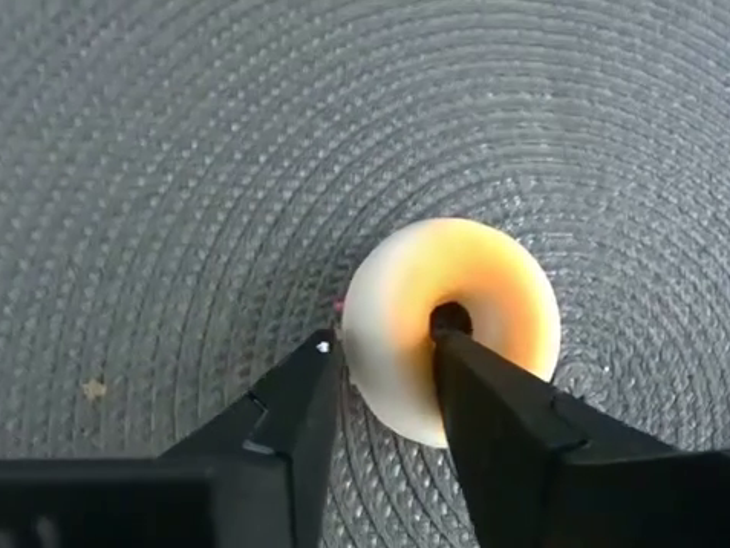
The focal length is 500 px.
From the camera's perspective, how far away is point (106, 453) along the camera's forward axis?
10.1 cm

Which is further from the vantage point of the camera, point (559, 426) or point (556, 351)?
point (556, 351)

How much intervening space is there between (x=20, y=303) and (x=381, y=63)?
0.341 feet

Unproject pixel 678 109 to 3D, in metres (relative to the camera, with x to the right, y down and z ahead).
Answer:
(0.091, -0.048, 0.146)

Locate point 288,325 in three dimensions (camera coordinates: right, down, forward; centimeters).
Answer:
(-1.7, 1.2, 11.3)

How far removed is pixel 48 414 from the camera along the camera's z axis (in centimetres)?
10.1

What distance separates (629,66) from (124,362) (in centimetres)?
15.7

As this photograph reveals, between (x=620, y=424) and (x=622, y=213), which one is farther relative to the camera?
(x=622, y=213)

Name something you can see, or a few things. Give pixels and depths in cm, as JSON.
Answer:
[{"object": "small donut", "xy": [475, 290], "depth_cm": 10.7}]

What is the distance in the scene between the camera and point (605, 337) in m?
0.127

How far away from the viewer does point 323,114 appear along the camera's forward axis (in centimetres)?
12.5

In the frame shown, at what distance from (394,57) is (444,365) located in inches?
3.27

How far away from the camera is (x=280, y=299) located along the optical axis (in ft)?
0.374

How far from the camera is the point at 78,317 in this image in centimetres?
10.5

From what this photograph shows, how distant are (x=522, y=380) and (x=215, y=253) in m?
0.071

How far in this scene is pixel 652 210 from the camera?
0.137 meters

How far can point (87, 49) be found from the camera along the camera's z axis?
11.8 centimetres

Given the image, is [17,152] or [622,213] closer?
[17,152]
